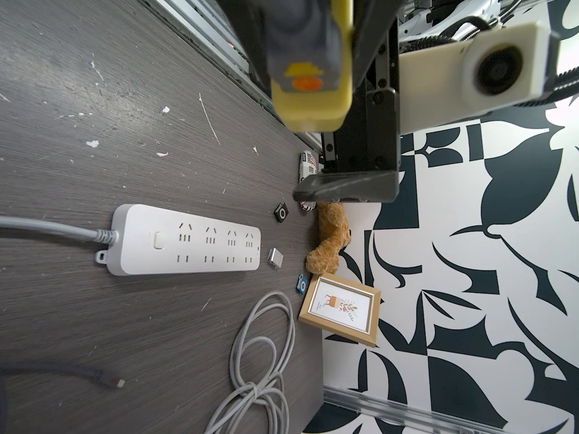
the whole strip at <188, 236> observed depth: 13.3 inches
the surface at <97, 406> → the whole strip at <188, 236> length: 7.2 inches
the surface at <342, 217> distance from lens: 26.7 inches
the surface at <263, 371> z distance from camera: 19.2 inches
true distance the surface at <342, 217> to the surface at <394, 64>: 21.1 inches
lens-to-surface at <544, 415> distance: 19.9 inches
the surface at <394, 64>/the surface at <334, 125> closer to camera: The surface at <334, 125>
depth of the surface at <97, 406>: 10.5 inches
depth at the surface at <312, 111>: 3.3 inches
